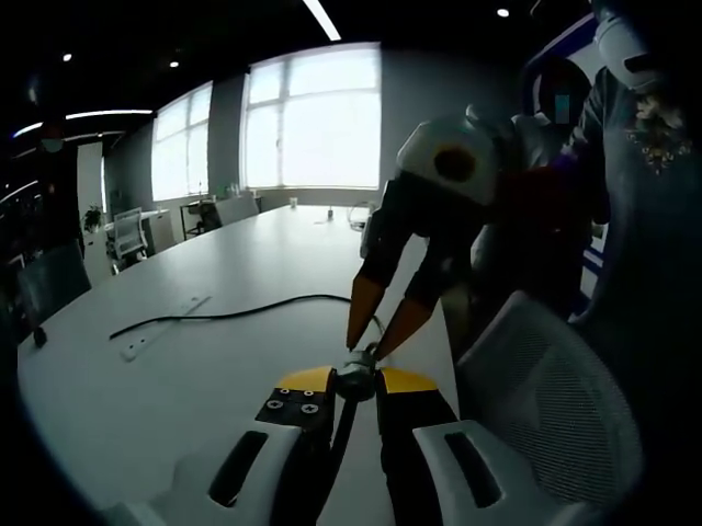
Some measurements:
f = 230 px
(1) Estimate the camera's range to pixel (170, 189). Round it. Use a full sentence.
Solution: From where the picture was taken, pixel (170, 189) is about 3.19 m away.
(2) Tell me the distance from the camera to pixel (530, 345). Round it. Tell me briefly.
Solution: The distance between the lens and pixel (530, 345) is 0.22 m.
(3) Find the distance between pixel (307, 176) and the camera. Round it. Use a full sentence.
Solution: The estimated depth of pixel (307, 176) from the camera is 2.52 m.
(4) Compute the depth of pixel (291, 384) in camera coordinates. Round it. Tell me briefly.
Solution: The z-distance from the camera to pixel (291, 384) is 0.09 m.
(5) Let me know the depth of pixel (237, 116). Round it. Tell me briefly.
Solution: The scene depth at pixel (237, 116) is 2.40 m.
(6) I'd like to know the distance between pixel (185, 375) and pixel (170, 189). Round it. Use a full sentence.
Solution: A straight line from pixel (185, 375) to pixel (170, 189) would be 4.63 m long.
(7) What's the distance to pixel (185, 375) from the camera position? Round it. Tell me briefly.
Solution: Along the camera's viewing axis, pixel (185, 375) is 0.28 m out.
